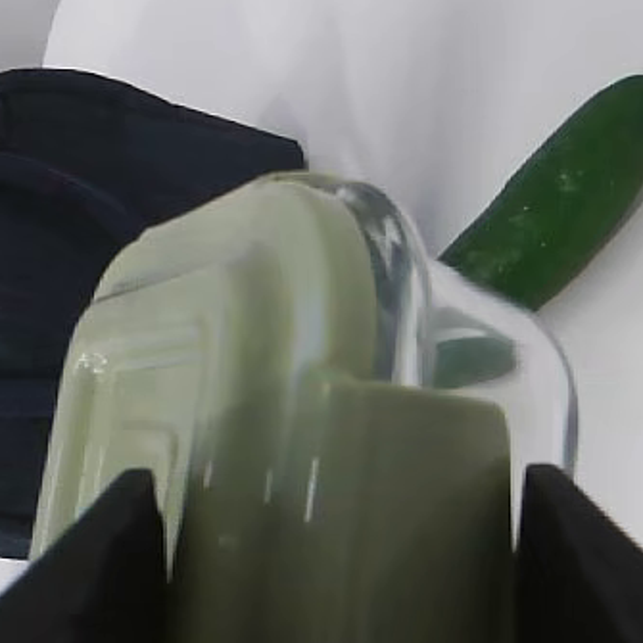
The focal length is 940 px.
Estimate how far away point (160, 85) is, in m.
0.728
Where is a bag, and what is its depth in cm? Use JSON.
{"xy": [16, 275], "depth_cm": 40.8}
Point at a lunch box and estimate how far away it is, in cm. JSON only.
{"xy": [304, 544], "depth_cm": 10.4}
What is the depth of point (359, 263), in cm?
11.7
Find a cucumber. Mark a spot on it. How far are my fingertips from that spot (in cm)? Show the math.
Where the fingertips would meet: at (335, 530), depth: about 12.1 cm
Cucumber: at (561, 196), depth: about 34.1 cm
Ahead = object depth - fingertip depth = 34.1 - 12.1 = 22.0 cm
Right of the fingertips: about 8.0 cm
Down from the fingertips: about -7.5 cm
Total distance = sqrt(ahead^2 + right^2 + down^2) = sqrt(22.0^2 + 8.0^2 + (-7.5)^2) = 24.6 cm
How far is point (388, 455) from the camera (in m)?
0.105
